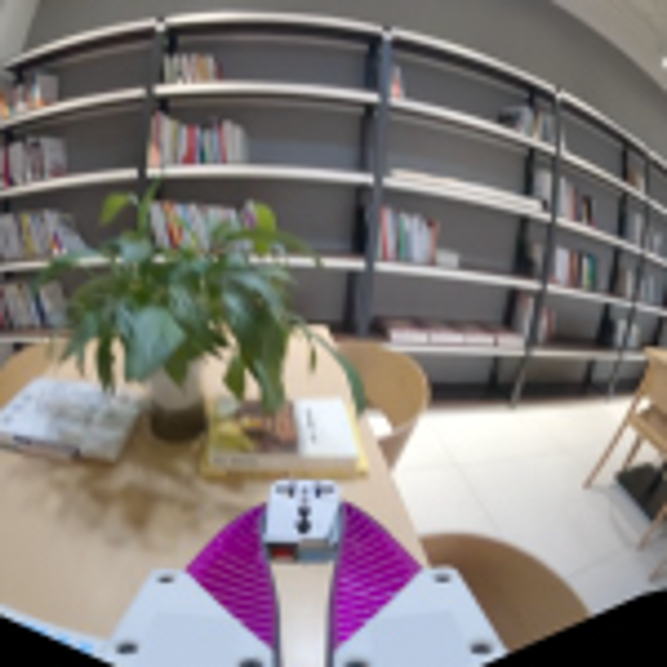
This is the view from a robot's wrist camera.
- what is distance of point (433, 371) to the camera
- 2.45 meters, roughly.
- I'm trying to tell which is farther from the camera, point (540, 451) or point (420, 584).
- Point (540, 451) is further away.
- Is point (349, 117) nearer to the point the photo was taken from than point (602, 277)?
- yes
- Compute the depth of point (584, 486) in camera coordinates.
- It's about 1.54 meters away.
